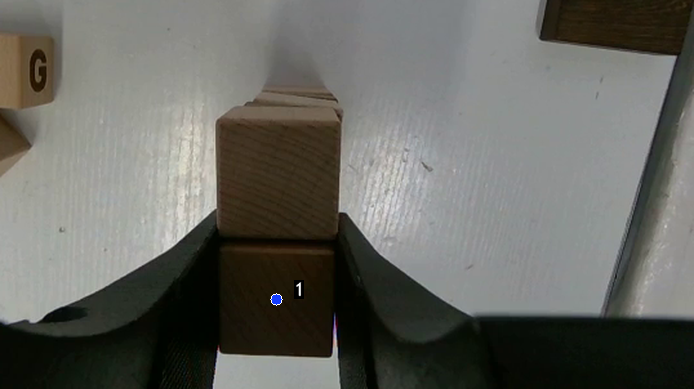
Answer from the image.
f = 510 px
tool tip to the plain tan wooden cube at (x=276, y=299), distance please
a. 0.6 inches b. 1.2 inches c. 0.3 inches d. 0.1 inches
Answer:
b
